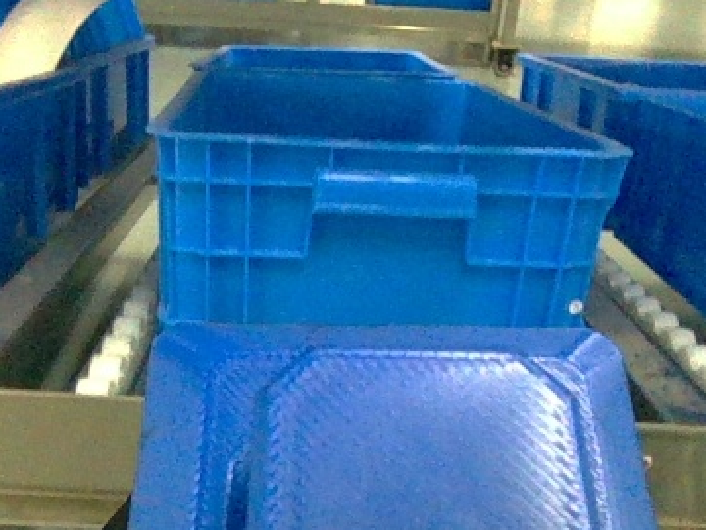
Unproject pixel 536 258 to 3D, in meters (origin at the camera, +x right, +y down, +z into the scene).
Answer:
(0.124, -0.004, 0.551)

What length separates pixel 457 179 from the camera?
51.2 centimetres

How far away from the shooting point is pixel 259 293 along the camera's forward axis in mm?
542

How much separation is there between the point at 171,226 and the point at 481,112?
1.492 feet

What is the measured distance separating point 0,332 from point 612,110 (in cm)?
74.4

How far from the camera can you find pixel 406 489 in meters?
0.063

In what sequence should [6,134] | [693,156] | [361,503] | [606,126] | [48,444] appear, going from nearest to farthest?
[361,503] < [48,444] < [6,134] < [693,156] < [606,126]

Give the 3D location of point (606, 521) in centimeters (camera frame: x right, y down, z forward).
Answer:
(2.0, 2.1, 6.4)

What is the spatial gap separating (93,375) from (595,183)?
37.1 centimetres

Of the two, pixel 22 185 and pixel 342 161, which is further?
pixel 22 185

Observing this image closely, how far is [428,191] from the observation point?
19.96 inches

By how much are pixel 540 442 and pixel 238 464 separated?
0.083 feet

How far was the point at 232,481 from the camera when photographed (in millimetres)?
64

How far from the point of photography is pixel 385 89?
0.930m

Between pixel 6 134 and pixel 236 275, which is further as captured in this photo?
pixel 6 134

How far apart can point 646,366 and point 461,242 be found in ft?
0.536

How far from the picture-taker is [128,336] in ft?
1.988

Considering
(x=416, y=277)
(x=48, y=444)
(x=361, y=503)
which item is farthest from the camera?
(x=416, y=277)

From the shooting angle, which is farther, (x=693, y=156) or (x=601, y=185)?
(x=693, y=156)

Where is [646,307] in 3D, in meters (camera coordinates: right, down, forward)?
(0.274, 0.041, 0.762)

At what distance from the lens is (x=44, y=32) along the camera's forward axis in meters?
0.833

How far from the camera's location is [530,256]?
0.550m
